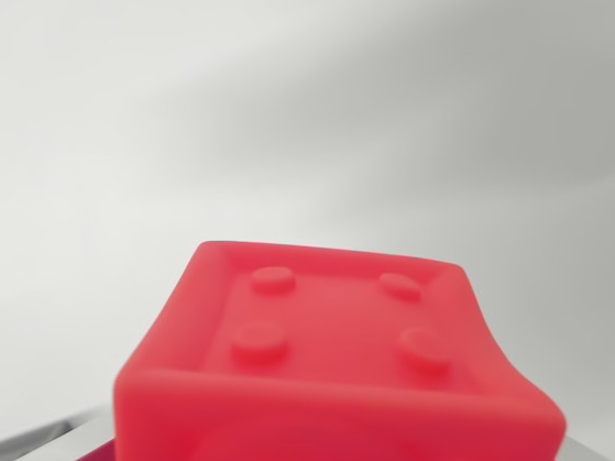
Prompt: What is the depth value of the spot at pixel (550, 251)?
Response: 9.9 inches

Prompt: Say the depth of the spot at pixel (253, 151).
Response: 9.6 inches

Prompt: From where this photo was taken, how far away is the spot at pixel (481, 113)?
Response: 9.3 inches

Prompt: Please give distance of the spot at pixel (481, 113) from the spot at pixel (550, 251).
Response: 2.8 inches

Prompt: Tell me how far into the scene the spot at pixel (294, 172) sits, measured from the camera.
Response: 9.7 inches

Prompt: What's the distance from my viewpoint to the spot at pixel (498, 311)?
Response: 10.2 inches

